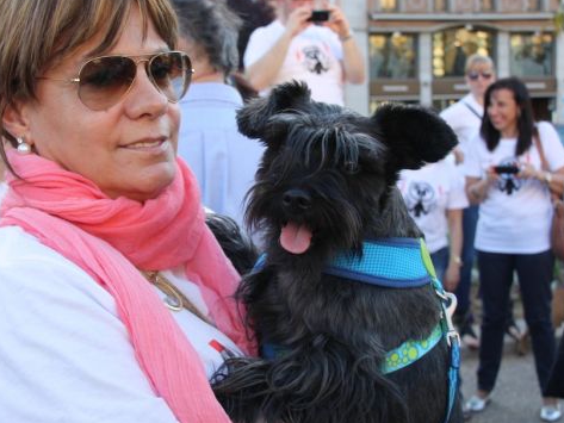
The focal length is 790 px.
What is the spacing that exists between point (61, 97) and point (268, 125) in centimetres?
57

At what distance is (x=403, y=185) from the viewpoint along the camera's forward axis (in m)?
6.53

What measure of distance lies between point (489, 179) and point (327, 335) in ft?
15.6

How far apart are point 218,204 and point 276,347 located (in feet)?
3.96

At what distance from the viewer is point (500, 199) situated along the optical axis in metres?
6.24

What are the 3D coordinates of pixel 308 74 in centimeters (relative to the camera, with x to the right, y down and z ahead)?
(17, -88, 507)

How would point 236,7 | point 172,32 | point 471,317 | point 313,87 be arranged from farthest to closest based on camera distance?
point 236,7 > point 471,317 > point 313,87 > point 172,32

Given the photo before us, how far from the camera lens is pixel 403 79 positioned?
44.0 m

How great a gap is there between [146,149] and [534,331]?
5.09m

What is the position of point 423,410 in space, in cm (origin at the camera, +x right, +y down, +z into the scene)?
(33, 47, 188)

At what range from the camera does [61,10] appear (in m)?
1.57

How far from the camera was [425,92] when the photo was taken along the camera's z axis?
143ft

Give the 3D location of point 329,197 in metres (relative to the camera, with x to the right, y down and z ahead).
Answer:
(0.11, -0.03, 1.84)

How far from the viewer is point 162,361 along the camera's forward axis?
4.83 ft

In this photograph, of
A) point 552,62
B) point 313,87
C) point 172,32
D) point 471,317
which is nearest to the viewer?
point 172,32

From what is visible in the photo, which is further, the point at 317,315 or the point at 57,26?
the point at 317,315

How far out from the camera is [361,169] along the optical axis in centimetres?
193

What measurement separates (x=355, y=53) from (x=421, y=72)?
131ft

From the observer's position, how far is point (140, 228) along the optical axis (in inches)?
66.4

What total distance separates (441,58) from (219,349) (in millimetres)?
44822

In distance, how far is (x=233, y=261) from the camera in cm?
226

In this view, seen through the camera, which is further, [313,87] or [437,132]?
[313,87]

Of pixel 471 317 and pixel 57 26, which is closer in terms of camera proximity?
pixel 57 26
